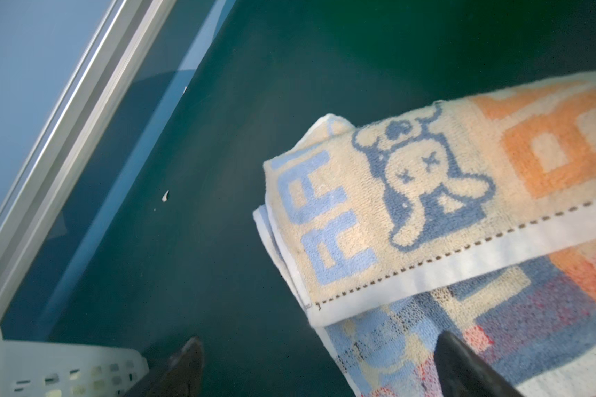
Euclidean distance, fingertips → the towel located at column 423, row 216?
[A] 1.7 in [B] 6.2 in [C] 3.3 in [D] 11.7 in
[C] 3.3 in
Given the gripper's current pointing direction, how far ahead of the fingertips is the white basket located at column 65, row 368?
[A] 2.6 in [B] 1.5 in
[B] 1.5 in
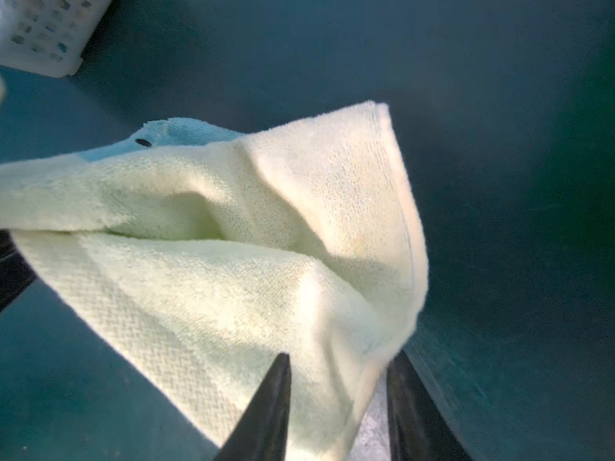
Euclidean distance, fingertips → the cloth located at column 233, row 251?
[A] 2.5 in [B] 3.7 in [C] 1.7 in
[A] 2.5 in
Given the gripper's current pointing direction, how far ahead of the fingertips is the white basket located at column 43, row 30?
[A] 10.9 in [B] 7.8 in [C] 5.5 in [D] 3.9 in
[B] 7.8 in
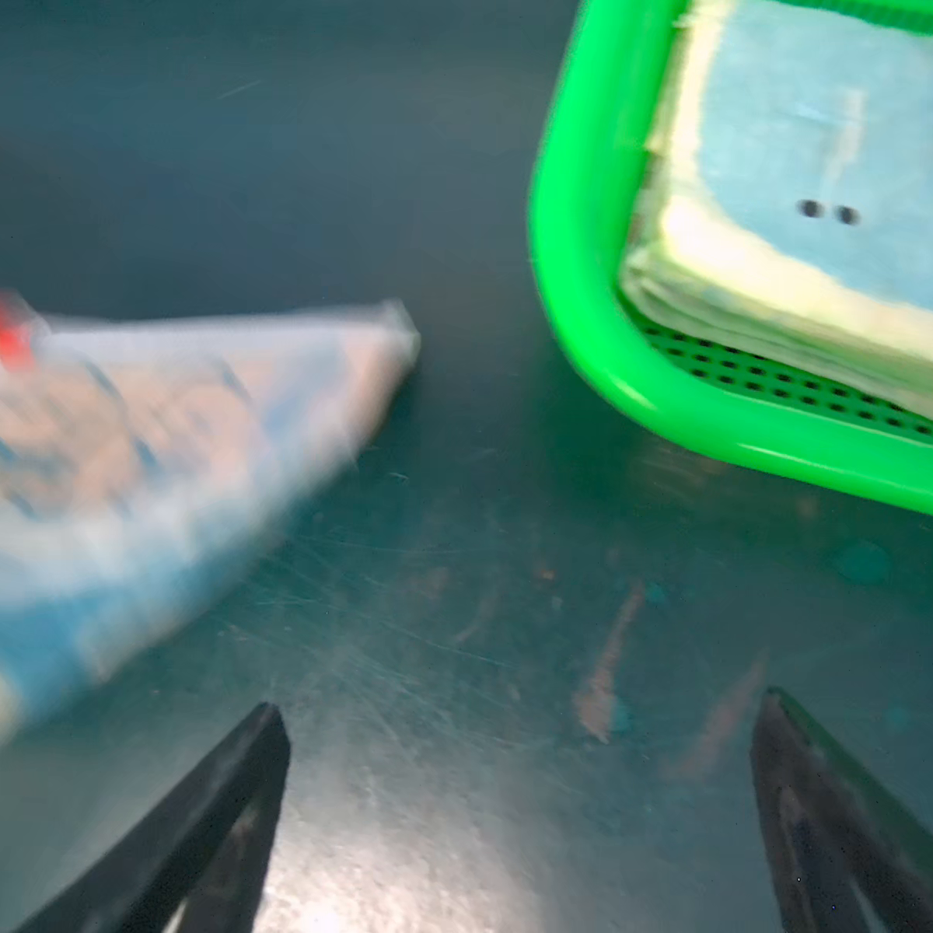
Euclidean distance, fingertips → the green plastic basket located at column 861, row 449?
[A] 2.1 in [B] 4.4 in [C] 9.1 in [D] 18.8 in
[B] 4.4 in
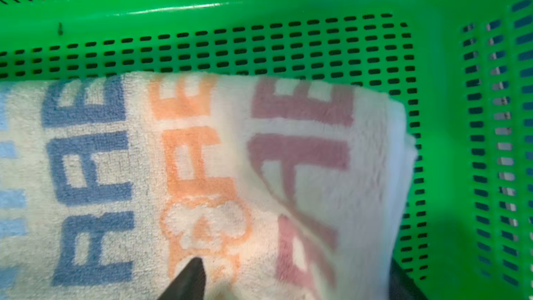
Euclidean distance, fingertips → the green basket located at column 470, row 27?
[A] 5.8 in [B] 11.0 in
[A] 5.8 in
